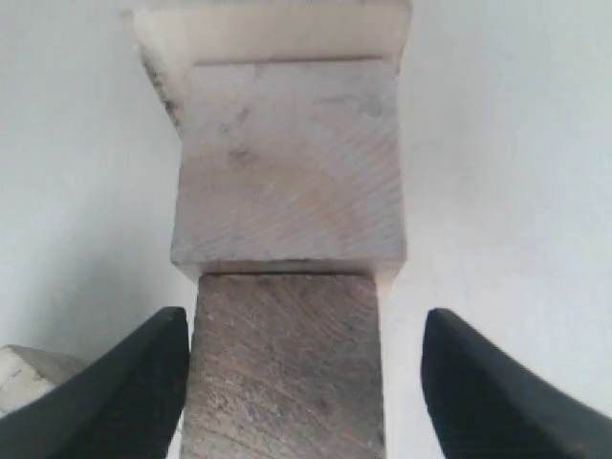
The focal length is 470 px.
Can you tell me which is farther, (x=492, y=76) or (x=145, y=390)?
(x=492, y=76)

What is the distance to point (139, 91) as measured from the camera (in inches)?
8.25

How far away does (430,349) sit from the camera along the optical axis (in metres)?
0.10

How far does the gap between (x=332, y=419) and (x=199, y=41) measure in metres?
0.10

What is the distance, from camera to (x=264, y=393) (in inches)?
4.38

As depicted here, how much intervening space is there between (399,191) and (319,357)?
0.148 feet

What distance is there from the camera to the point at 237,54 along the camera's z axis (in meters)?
0.14

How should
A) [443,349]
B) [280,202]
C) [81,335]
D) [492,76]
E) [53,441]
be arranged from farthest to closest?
[492,76], [81,335], [280,202], [443,349], [53,441]

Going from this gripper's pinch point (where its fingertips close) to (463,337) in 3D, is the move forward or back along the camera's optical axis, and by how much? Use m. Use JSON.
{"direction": "back", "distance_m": 0.021}

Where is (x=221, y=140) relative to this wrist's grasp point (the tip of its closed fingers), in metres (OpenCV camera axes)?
(-0.022, -0.051, 0.008)

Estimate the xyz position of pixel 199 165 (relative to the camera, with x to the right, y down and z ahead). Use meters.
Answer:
(-0.028, -0.012, 0.125)

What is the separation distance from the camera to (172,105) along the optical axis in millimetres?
159

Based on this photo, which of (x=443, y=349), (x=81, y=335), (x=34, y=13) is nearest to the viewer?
(x=443, y=349)

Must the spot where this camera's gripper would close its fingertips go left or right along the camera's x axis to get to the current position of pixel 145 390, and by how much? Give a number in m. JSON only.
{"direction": "left", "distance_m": 0.027}

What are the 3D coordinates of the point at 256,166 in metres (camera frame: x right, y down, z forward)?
(-0.013, -0.012, 0.124)

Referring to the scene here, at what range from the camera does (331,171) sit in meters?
0.12

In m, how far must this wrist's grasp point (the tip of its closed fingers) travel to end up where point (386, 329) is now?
0.06

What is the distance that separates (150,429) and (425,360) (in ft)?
0.19

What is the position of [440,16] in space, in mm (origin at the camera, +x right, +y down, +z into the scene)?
(61, -87, 212)

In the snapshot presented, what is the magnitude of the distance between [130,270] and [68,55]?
0.364ft

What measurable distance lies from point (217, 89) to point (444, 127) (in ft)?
0.33

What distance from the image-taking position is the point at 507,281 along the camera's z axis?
168 millimetres

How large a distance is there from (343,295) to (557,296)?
92 mm

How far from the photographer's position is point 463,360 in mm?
90

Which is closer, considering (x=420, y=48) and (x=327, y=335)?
(x=327, y=335)

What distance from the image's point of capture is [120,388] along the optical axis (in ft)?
0.26

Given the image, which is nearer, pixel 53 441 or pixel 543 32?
pixel 53 441
